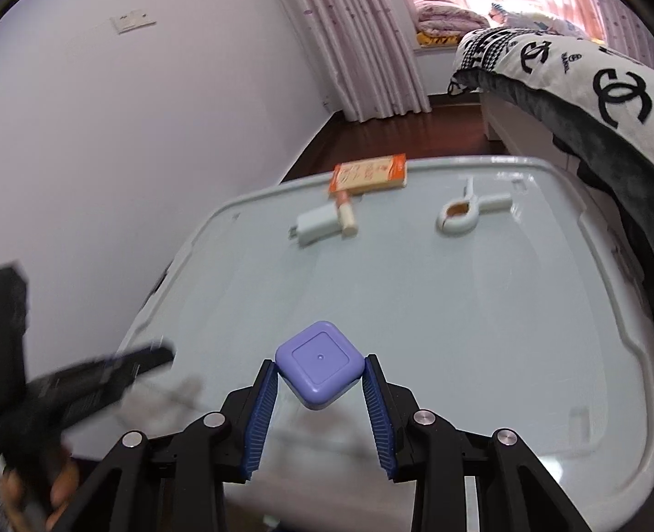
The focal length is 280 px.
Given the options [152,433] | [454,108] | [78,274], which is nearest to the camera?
[152,433]

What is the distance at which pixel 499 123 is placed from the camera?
32.99 inches

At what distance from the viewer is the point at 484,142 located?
112.1cm

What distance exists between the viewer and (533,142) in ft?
1.797

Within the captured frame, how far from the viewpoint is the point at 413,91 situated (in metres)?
1.474

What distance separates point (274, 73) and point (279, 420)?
4.861 ft

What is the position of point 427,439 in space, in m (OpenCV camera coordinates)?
(0.028, 0.047, 0.064)

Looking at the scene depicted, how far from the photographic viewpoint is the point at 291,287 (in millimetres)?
305

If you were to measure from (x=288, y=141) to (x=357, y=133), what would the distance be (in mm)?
569

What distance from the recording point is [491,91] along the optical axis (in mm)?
524

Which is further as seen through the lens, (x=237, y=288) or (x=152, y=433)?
(x=237, y=288)

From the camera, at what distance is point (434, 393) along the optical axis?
0.572 feet

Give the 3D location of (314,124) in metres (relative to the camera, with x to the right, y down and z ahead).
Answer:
(-0.070, -0.850, 1.540)

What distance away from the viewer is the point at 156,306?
1.238ft

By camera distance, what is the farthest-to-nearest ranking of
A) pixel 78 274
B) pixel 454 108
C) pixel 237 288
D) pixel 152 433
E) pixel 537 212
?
pixel 454 108
pixel 78 274
pixel 237 288
pixel 537 212
pixel 152 433

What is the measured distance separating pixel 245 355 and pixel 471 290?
220 millimetres

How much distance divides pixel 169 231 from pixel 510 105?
109.6 centimetres

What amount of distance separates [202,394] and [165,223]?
599 mm

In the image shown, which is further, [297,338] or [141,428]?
[141,428]

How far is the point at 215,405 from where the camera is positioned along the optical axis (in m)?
0.225

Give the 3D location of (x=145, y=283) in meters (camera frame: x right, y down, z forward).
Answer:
(-0.463, 0.033, 0.616)

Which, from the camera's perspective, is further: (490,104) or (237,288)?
(490,104)

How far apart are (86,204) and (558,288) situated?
815mm
